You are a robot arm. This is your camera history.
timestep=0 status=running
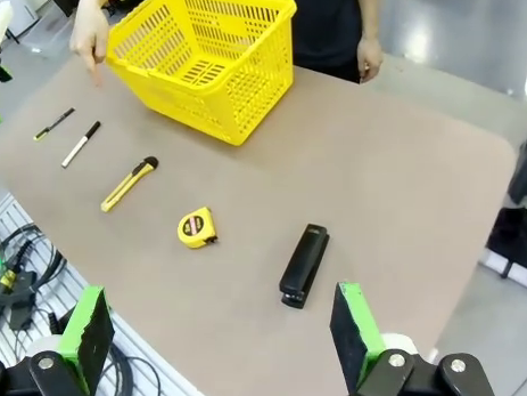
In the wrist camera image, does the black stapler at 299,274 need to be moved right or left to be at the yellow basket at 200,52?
left

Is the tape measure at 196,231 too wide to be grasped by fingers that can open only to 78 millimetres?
no

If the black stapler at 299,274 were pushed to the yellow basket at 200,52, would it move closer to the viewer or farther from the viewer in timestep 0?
farther

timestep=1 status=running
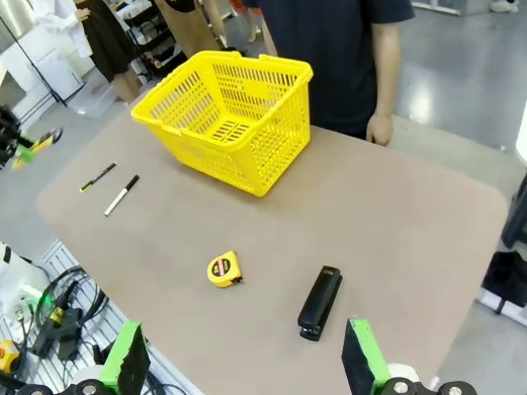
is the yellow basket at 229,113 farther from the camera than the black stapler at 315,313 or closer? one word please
farther

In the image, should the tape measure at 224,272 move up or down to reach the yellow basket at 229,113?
up

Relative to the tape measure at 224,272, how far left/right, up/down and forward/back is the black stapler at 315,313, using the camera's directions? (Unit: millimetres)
right 142 millimetres, then down 45 millimetres, then back 118 millimetres

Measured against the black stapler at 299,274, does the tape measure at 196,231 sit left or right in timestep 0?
left

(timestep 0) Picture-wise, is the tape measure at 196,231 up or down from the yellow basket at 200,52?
down

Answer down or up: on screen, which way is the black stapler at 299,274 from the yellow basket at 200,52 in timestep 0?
down

